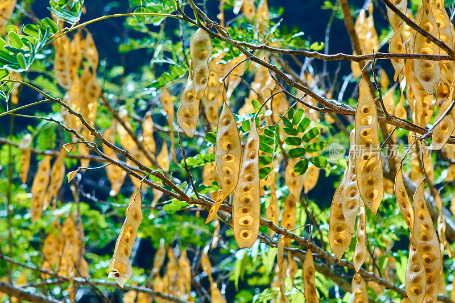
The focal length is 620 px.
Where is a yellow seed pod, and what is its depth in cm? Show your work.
Position in the image: (368, 149)
Opposite edges: (363, 74), (375, 214)
Size in the image = √((375 - 363)² + (214 - 74)²) = 141 px
Actual size ≈ 14.5 cm
Depth = focal length · actual size / size in the image = 620 · 14.5 / 141 = 63.8 cm
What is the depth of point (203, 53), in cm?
69.4
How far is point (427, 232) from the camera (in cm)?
68.2
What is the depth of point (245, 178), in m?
0.666
